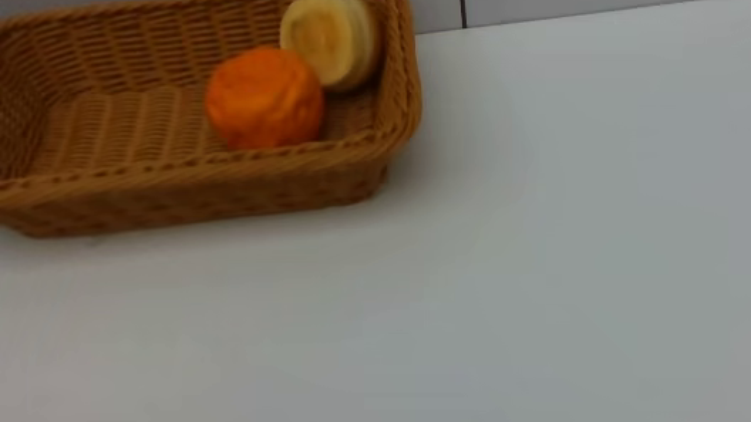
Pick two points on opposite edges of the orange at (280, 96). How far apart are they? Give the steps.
Actual span ≈ 7.3 cm
Edges: (205, 102), (322, 93)
Apparent span = √((322 - 205)² + (102 - 93)²) = 117 px
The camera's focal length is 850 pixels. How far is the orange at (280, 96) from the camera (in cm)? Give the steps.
Depth = focal length · actual span / apparent span = 850 · 7.3 / 117 = 53.0 cm
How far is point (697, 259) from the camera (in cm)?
49.3
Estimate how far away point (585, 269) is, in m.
0.495
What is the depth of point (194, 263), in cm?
52.4
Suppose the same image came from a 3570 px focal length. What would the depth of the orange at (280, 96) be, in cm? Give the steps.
Depth = focal length · actual span / apparent span = 3570 · 7.3 / 117 = 222.7 cm
